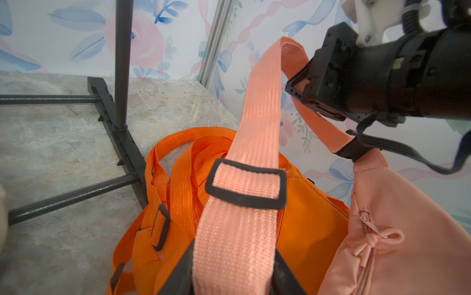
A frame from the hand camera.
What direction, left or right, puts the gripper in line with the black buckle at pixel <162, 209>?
Left.
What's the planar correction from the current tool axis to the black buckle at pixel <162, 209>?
Left by 6.7 cm, down by 3.1 cm.
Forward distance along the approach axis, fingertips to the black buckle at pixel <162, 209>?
5.5 cm.
